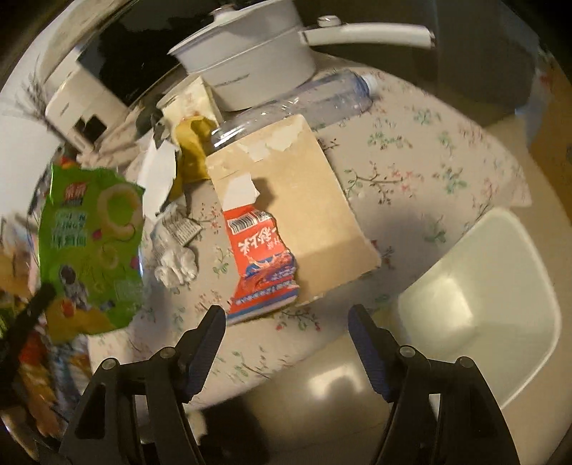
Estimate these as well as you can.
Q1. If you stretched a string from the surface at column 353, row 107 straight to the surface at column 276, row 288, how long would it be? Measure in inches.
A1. About 10.0 inches.

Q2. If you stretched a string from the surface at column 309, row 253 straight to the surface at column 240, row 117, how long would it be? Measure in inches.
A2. About 7.6 inches.

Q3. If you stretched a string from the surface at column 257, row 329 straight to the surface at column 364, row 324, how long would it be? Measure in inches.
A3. About 5.0 inches.

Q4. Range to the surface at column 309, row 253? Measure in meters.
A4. About 0.203 meters.

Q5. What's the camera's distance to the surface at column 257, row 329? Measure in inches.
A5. About 7.7 inches.

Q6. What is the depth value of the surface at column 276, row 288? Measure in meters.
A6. About 0.173 meters.

